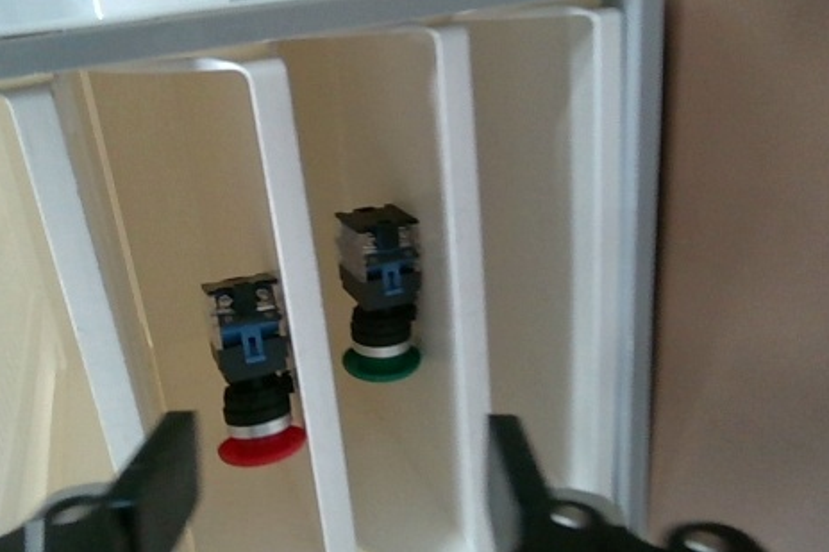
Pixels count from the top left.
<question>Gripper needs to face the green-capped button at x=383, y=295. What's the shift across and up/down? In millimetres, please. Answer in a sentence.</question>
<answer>To line the gripper up with the green-capped button at x=383, y=295, it should move 10 millimeters right and 8 millimeters up.</answer>
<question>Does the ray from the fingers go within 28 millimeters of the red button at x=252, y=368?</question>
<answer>no</answer>
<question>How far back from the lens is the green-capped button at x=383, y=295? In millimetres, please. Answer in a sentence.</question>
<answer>The green-capped button at x=383, y=295 has a depth from the camera of 315 millimeters.</answer>
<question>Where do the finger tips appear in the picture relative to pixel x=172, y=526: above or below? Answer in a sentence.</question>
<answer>The finger tips appear above pixel x=172, y=526 in the picture.</answer>
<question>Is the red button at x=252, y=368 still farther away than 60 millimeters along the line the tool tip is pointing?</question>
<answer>yes</answer>
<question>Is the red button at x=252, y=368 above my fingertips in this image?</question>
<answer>Yes.</answer>
